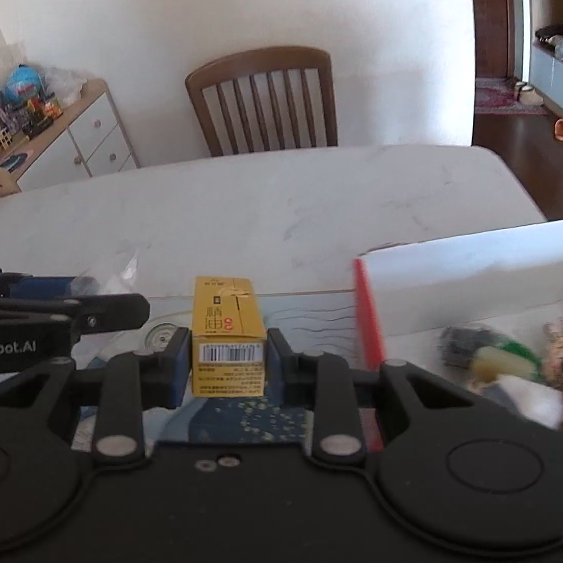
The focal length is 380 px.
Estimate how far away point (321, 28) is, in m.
1.008
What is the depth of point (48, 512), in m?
0.038
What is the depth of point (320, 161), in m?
0.553
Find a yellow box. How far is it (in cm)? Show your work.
Location: (228, 324)
Endpoints: (193, 336), (266, 338)
Size in the image = √((266 - 193)² + (338 - 336)²) = 73 px
Real size ≈ 2.6 cm
Distance = focal length × real size / size in the image = 380 × 2.6 / 73 = 13.5 cm
